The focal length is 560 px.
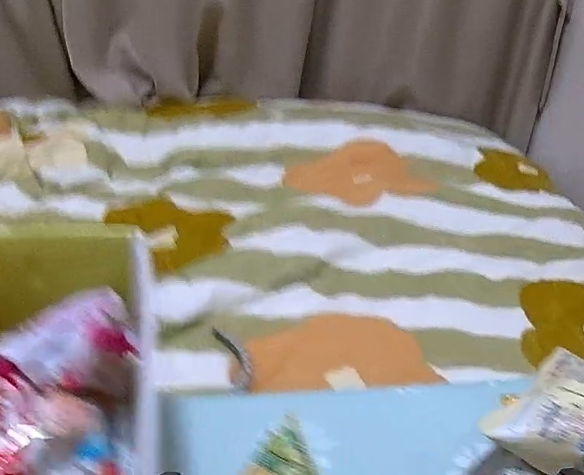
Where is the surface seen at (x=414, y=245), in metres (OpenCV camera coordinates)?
(0.200, 0.010, 0.905)

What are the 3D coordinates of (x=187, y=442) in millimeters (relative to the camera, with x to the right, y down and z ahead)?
(-75, 138, 365)

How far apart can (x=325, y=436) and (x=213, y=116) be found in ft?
3.012

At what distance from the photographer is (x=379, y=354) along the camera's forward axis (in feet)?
2.296

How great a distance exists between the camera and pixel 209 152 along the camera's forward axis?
1073 millimetres

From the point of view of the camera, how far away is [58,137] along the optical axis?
1035mm

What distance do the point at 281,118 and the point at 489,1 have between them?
25.31 inches

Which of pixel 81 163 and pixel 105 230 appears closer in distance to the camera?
pixel 105 230

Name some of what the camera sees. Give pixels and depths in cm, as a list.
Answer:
- light blue box [373, 421]: 39.6 cm
- flowered bedspread [381, 232]: 91.8 cm

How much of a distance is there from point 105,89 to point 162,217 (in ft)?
1.531

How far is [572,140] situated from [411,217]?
25.10 inches

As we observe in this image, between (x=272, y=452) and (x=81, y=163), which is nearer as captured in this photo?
(x=272, y=452)

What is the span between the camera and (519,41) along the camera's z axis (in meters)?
1.367

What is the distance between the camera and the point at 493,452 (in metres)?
0.312

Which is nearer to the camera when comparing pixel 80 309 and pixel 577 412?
pixel 577 412

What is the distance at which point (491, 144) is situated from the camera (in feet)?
4.196

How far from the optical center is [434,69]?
141.0 cm

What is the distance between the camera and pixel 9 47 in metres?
1.248
